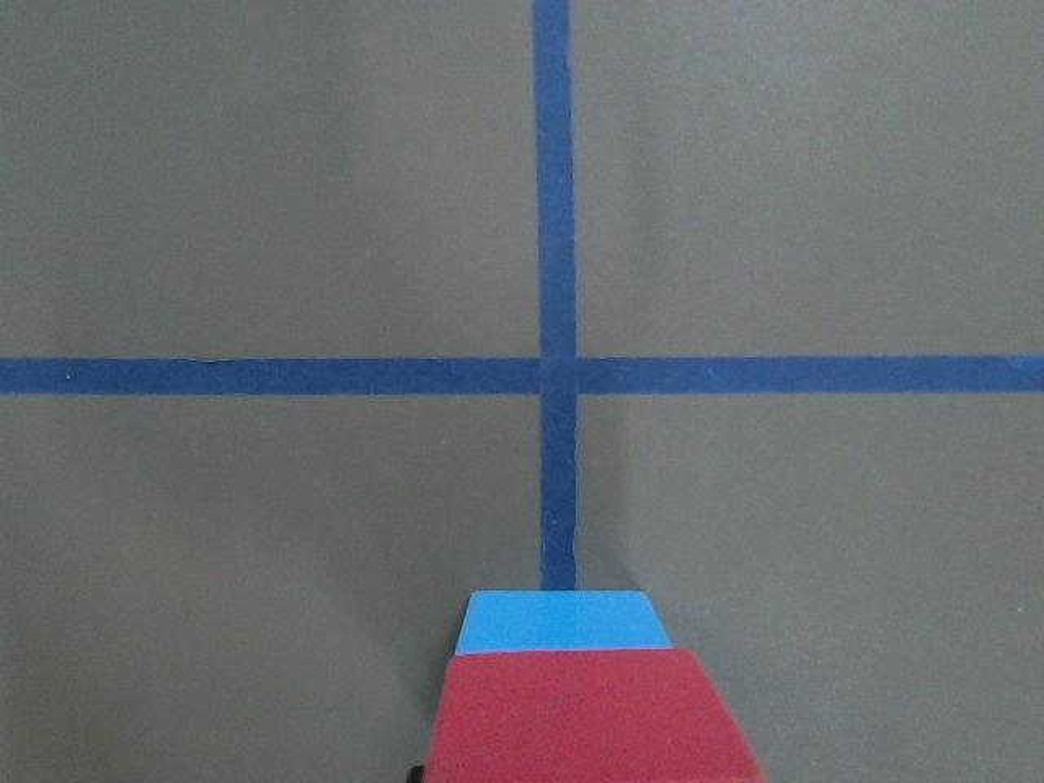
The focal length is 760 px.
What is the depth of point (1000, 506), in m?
0.21
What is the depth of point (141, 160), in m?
0.21
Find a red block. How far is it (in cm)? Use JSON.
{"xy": [588, 718], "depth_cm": 13.4}
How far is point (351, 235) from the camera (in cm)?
20.8
